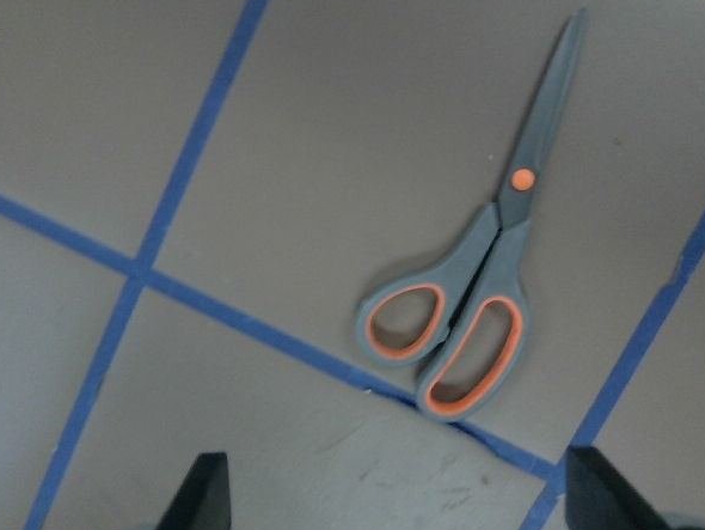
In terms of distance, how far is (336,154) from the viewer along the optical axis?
27.1cm

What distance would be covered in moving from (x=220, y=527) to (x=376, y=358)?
0.492ft

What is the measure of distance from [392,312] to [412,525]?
0.12 meters

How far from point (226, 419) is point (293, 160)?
0.14 meters

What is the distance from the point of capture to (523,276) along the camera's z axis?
0.27 meters

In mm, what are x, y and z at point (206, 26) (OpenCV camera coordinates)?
(-71, -115, 268)

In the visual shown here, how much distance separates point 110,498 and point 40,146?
0.629 feet

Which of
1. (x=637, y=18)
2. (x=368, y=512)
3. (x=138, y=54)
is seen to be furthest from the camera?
(x=368, y=512)

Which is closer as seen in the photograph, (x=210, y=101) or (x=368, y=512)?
(x=210, y=101)

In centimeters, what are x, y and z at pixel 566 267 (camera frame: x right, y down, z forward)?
(10.4, 0.1, 26.9)

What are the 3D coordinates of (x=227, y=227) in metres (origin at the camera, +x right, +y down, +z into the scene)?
(-0.063, -0.019, 0.280)

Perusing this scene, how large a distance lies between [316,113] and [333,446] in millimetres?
170

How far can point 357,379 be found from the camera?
0.935 feet

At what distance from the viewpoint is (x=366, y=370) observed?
284mm

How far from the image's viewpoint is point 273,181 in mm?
275

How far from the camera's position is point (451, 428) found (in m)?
0.28

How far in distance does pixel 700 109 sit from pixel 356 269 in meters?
0.18

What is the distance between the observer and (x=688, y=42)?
251mm

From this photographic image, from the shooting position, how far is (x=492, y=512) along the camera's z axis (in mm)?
288

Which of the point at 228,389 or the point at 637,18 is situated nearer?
the point at 637,18

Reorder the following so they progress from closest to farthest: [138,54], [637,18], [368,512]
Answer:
[637,18], [138,54], [368,512]

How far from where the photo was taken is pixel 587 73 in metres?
0.26

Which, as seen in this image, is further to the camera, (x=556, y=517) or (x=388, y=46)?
(x=556, y=517)
